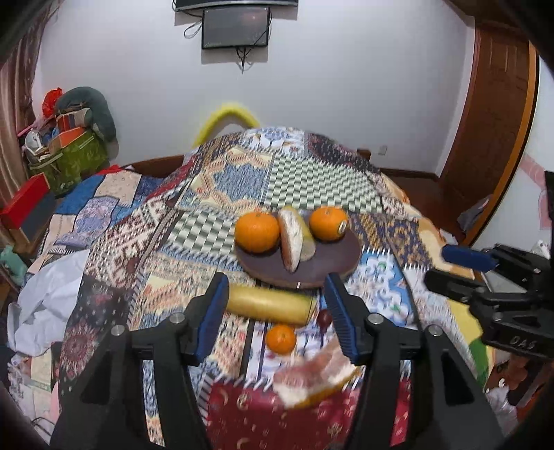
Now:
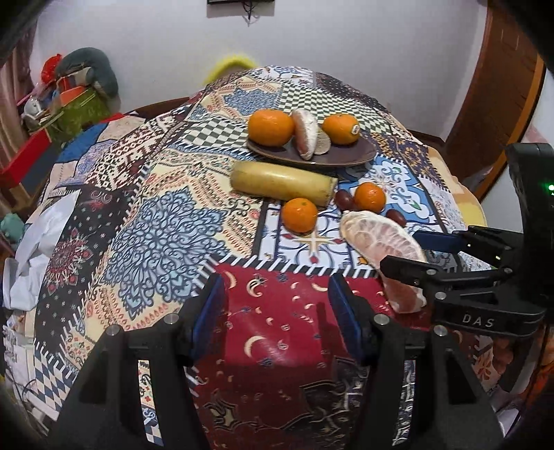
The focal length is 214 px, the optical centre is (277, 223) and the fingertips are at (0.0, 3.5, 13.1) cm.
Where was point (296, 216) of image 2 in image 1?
[277, 344]
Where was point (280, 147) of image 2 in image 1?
[267, 251]
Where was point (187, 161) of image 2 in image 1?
[178, 273]
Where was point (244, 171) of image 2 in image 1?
[231, 299]
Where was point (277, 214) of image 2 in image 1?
[262, 335]
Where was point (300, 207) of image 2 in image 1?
[280, 338]
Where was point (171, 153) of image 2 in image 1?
[163, 261]
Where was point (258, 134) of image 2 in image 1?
[245, 243]
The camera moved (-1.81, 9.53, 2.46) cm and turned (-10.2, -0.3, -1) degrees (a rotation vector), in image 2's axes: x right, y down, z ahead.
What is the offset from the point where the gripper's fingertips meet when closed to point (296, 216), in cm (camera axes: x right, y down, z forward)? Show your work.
Same point in image 1: (277, 344)
Lens distortion: too large to triangulate
Depth ≈ 18.9 cm
Right of the camera = (x - centre x) · depth / focal length = (296 - 277) · 18.9 / 214 = 1.7 cm
Down from the camera = (y - centre y) · depth / focal length = (216 - 223) · 18.9 / 214 = -0.6 cm
Offset = (right, down, depth) - fingertips = (1.7, -0.6, 18.9) - (0.0, 3.5, 13.1) = (1.7, -4.1, 5.8) cm
If I closed now, would that point be between the fingertips? no
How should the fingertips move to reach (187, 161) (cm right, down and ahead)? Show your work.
Same point in image 1: (178, 273)
Lens distortion: too large to triangulate
Depth ≈ 24.2 cm
Right of the camera ≈ -11.3 cm
Down from the camera ≈ -7.7 cm
Offset = (right, down, depth) - fingertips = (-11.3, -7.7, 24.2) - (0.0, 3.5, 13.1) = (-11.3, -11.2, 11.1) cm
If I closed now, would that point be between the fingertips? no
